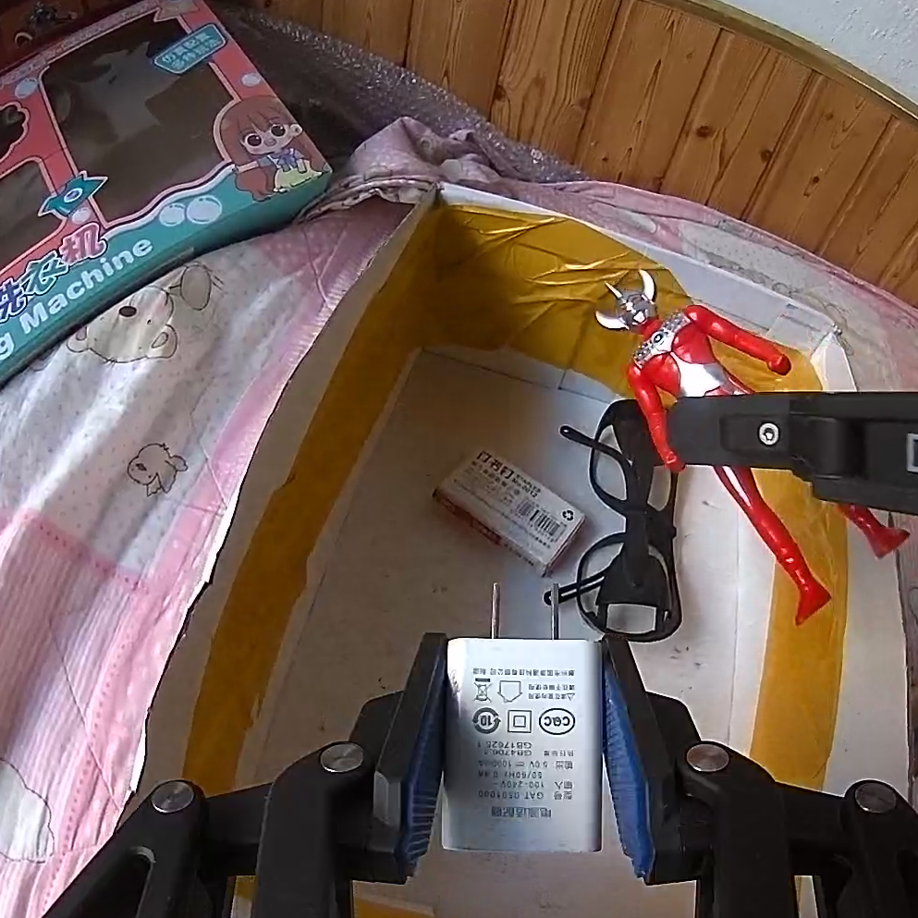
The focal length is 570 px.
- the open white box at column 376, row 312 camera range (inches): 9.1
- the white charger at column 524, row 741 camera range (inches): 4.0
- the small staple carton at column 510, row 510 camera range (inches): 11.1
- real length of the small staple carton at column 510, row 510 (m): 0.069
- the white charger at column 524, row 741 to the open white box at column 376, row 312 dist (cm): 19.4
